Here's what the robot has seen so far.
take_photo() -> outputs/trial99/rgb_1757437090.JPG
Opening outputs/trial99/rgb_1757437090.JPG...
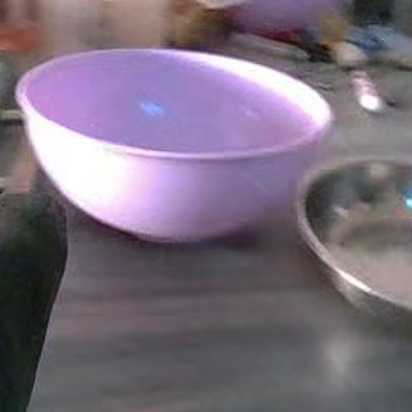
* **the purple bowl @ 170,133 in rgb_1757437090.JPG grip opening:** 0.12 m.
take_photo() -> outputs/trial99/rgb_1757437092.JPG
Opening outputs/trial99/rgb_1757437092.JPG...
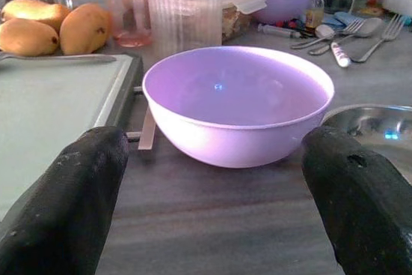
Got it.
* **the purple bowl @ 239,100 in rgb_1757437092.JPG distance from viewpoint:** 0.27 m.
